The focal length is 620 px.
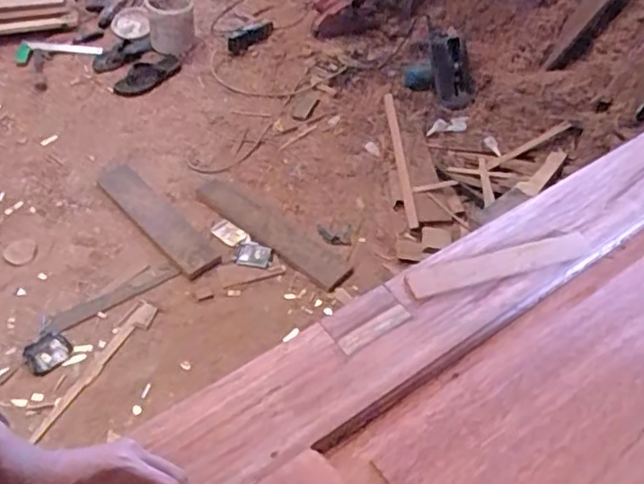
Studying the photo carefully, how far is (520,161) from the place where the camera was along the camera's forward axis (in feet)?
6.80

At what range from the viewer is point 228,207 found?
1962mm

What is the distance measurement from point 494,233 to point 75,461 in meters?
0.51

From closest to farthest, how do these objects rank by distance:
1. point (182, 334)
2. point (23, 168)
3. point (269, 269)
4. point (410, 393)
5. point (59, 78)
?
point (410, 393), point (182, 334), point (269, 269), point (23, 168), point (59, 78)

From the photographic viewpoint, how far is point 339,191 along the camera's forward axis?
199.9 cm

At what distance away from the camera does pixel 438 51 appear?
2.40m

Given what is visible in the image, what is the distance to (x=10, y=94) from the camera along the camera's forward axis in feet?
7.85

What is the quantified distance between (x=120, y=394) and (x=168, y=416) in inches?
40.92

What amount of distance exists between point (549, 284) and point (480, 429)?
20.6 centimetres

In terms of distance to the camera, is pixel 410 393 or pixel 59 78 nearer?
pixel 410 393

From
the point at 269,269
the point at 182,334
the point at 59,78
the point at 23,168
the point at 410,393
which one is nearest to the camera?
the point at 410,393

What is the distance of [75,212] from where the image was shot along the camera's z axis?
1920 mm

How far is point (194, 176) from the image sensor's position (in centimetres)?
201.5

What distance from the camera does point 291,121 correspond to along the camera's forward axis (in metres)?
2.30

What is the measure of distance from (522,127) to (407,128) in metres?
0.41

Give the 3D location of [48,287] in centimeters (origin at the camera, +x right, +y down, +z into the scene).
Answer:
(-77.1, 12.8, 174.6)

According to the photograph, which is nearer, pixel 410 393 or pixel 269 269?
pixel 410 393

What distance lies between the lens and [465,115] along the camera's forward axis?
2.30 meters

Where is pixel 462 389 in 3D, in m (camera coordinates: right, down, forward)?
(0.138, 0.146, 0.610)

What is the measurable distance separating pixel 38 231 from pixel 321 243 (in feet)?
2.81

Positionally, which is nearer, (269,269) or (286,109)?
(269,269)

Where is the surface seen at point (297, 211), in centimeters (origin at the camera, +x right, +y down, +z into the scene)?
(-7.7, -9.6, 196.5)

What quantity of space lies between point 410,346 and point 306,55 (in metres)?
2.23
